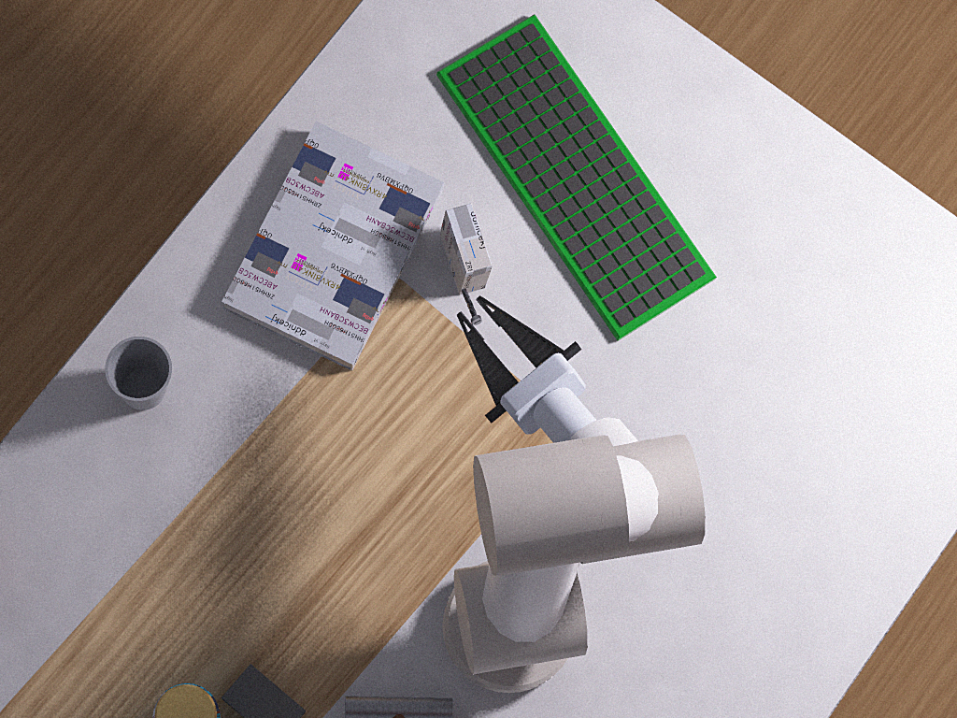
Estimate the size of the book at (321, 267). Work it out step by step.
True span ~ 23.0 cm
Edge pixels: (286, 338), (379, 151)
Apparent span = sqrt((379 - 286)**2 + (338 - 151)**2) = 209 px
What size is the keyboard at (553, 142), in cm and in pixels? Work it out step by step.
True span ~ 35.7 cm
Edge pixels: (486, 43), (667, 309)
Apparent span = sqrt((667 - 486)**2 + (309 - 43)**2) = 322 px
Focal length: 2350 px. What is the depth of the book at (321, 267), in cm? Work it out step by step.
Depth = focal length * true span / apparent span = 2350 * 23.0 / 209 = 258.6 cm
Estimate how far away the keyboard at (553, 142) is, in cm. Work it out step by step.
Depth = focal length * true span / apparent span = 2350 * 35.7 / 322 = 260.5 cm
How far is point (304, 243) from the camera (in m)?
2.508
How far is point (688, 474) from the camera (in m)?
2.158
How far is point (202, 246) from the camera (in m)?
2.528
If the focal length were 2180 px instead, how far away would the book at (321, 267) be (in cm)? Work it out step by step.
Depth = focal length * true span / apparent span = 2180 * 23.0 / 209 = 239.9 cm
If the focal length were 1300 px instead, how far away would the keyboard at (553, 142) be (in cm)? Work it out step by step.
Depth = focal length * true span / apparent span = 1300 * 35.7 / 322 = 144.1 cm
